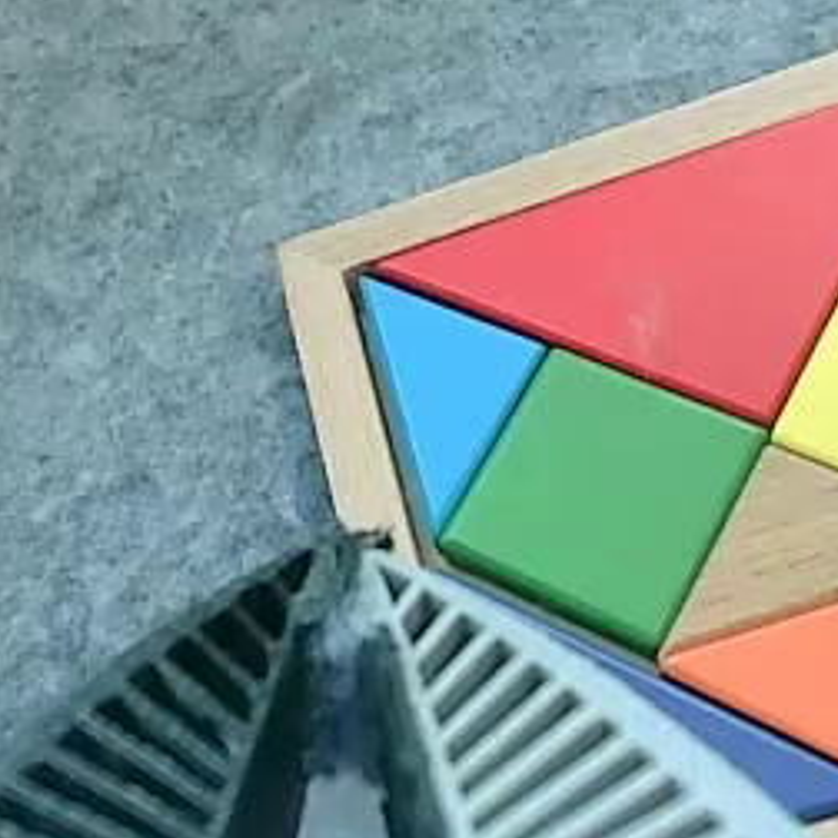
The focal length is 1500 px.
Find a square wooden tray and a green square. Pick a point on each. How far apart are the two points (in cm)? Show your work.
Square wooden tray: pixel (640, 144), depth: about 24.0 cm
Green square: pixel (610, 497), depth: about 21.0 cm
Gap in the image plane: about 5.4 cm
Depth gap = 24.0 - 21.0 = 3.0 cm
Total distance = sqrt(gap in the image plane^2 + depth gap^2) = sqrt(5.4^2 + 3.0^2) = 6.2 cm
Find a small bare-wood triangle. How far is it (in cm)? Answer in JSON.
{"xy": [826, 540], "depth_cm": 20.1}
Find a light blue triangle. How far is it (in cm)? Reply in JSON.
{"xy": [450, 397], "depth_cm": 22.5}
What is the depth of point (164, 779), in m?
0.10
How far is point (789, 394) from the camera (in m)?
0.21
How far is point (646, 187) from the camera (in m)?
0.24
